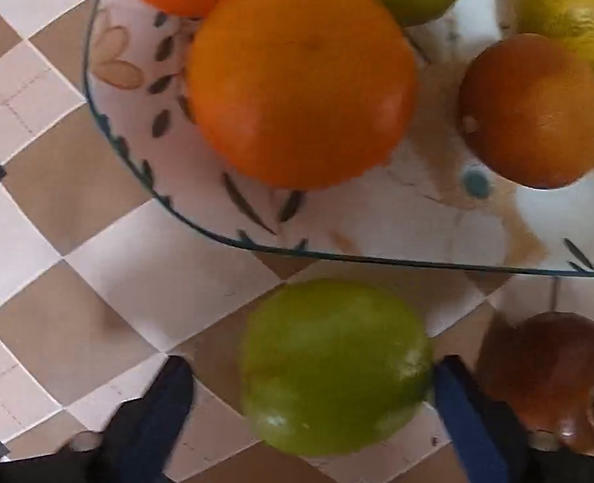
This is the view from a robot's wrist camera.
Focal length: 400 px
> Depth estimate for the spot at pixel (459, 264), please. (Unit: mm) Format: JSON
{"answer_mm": 118}
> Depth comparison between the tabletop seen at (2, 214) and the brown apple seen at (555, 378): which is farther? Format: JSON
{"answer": "tabletop"}
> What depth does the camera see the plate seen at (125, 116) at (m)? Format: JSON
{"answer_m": 0.109}
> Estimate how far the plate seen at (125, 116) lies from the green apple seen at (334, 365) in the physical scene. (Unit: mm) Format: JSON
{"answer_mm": 93}
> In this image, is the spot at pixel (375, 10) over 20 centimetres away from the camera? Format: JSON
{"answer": false}
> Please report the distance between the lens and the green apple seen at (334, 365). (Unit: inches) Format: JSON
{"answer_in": 3.7}
